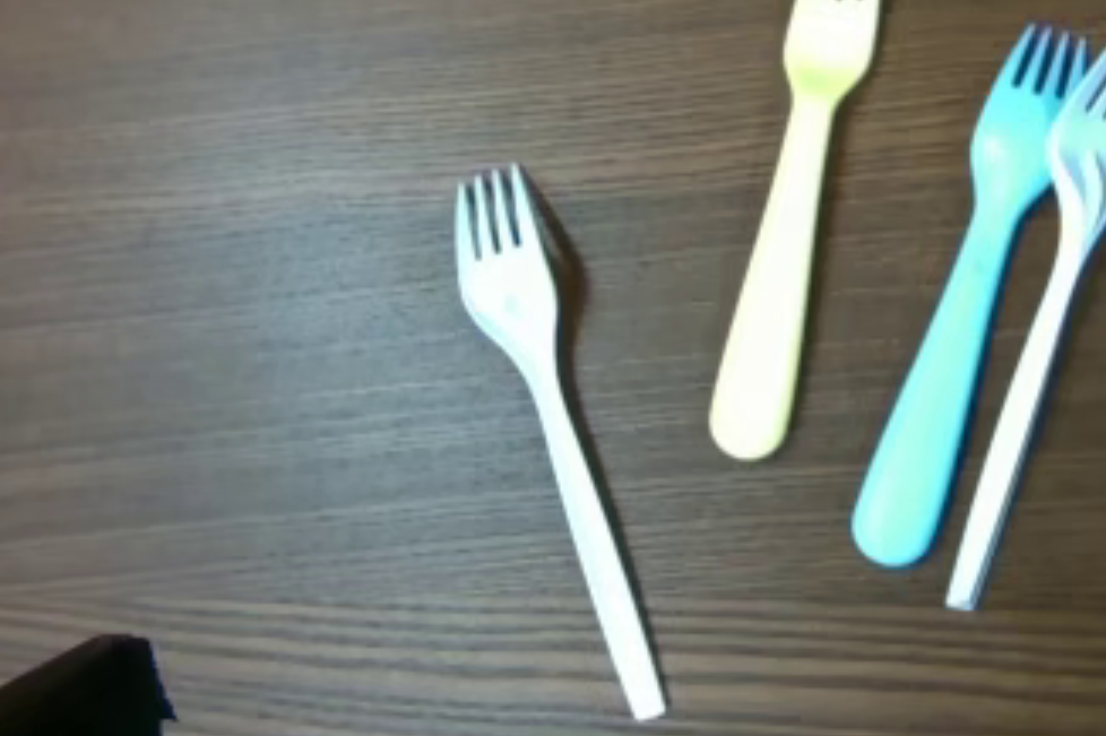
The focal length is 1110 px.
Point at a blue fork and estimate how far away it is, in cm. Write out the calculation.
Position in the image: (921, 439)
Edges: (882, 564), (1053, 31)
Size in the image = √((1053 − 882)² + (564 − 31)²) = 560 px
Physical size ≈ 15.9 cm
Depth = focal length × physical size / size in the image = 1110 × 15.9 / 560 = 31.5 cm
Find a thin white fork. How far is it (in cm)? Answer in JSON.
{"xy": [507, 283], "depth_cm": 32.2}
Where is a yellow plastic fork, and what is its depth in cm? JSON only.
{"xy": [832, 32], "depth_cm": 32.4}
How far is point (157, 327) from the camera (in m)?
0.358
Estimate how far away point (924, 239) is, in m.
0.316
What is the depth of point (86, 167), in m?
0.371
